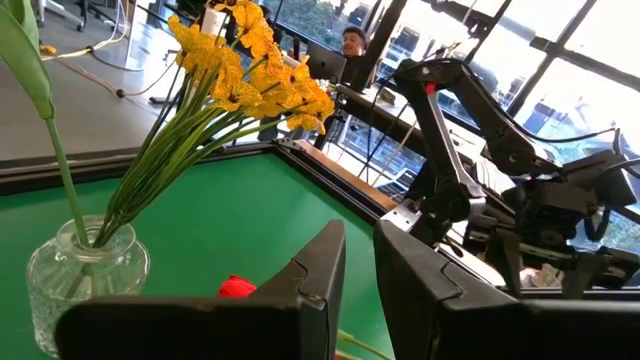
<question>How far left or right should I steer the arm to line up with the stem at (72, 196)?
(A) left: 7.0 inches
(B) right: 7.0 inches</question>
<answer>(A) left: 7.0 inches</answer>
<question>How much lateral travel brings the tool tip in line with the vase at (76, 273)?
(A) left: 6.9 inches
(B) right: 6.9 inches</question>
<answer>(A) left: 6.9 inches</answer>
<question>How far is the vase at (76, 273) in front of your fingers, counting only the direction they point?
(A) 1.5 inches
(B) 3.2 inches
(C) 15.3 inches
(D) 7.0 inches</question>
<answer>(B) 3.2 inches</answer>
<question>How far should I advance the hand so its fingertips are level with the stem at (72, 196)?
(A) 4.0 inches
(B) 2.7 inches
(C) 5.9 inches
(D) 1.8 inches</question>
<answer>(A) 4.0 inches</answer>
